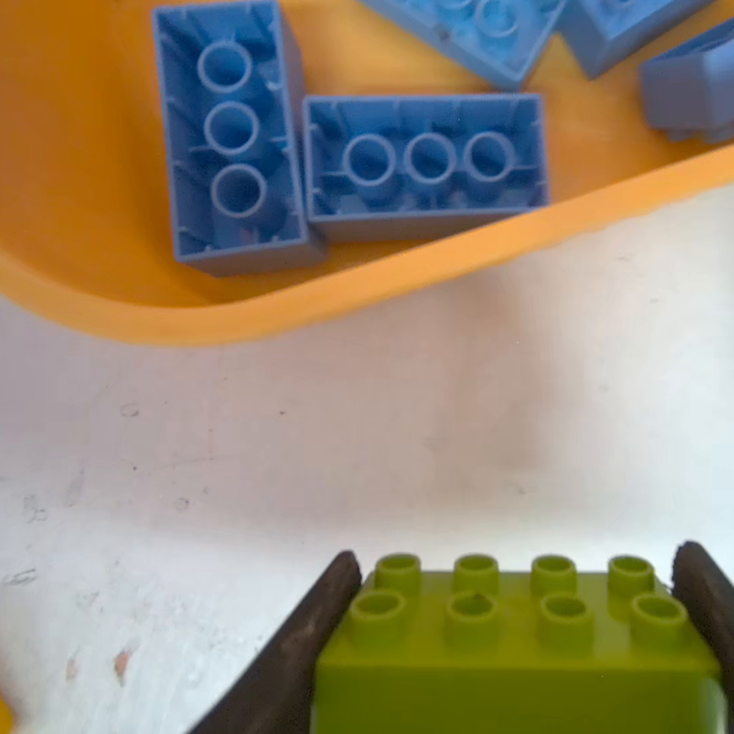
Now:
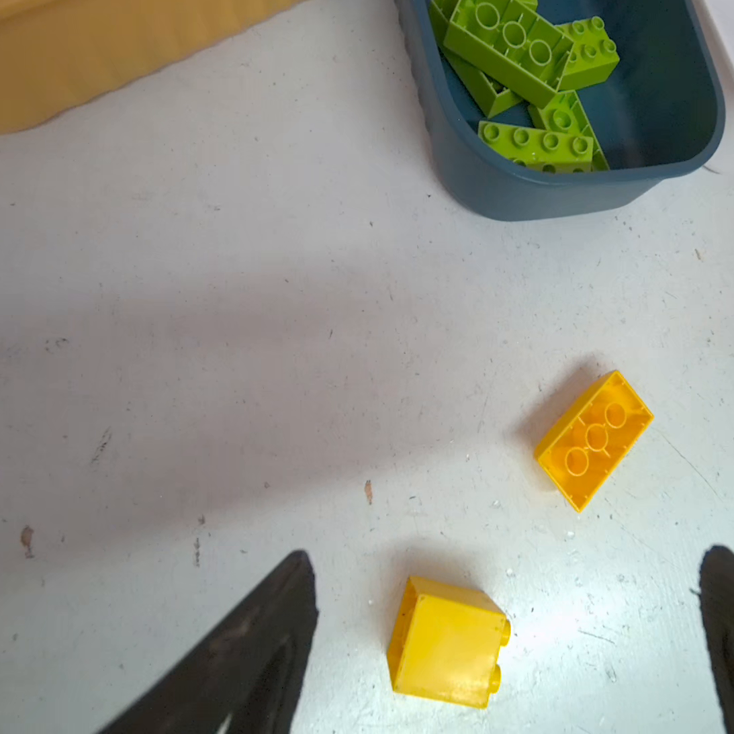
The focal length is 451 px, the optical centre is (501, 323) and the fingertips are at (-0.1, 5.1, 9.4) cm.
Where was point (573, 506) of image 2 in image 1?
out of view
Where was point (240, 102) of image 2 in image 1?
[602, 320]
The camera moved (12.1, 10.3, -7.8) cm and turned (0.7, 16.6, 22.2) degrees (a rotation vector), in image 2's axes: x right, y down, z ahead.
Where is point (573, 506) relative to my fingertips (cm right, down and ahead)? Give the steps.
In image 1: out of view, so can't triangulate
Estimated depth ≈ 21.4 cm
Right of the camera ≈ 3.4 cm
Down from the camera ≈ 8.1 cm
From the fingertips = (right, down, depth) − fingertips = (3.4, 8.1, 21.4) − (-0.1, 5.1, 9.4) = (3.5, 3.0, 12.0) cm
Between the fingers? no
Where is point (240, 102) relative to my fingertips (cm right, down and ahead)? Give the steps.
In image 1: (602, 320)
Lens distortion: small
With the camera's turn undone = (602, 320) rotated by (-0.7, -16.6, -22.2) degrees = (465, 313)
Shift in x = 465 − 240 = 225 px
Pixels from centre = 465 − 501 = -36 px
Depth = (focal length × move right − pixels from centre × move ahead) / shift = (451 × 12.1 − (-36) × (-7.8)) / 225 = (5457.1 − 280.8) / 225 = 5176.3 / 225 = 23.0 cm
Right of the camera ≈ -13.4 cm
Down from the camera ≈ -10.6 cm
From the fingertips = (right, down, depth) − fingertips = (-13.4, -10.6, 23.0) − (-0.1, 5.1, 9.4) = (-13.3, -15.7, 13.6) cm
Between the fingers? no
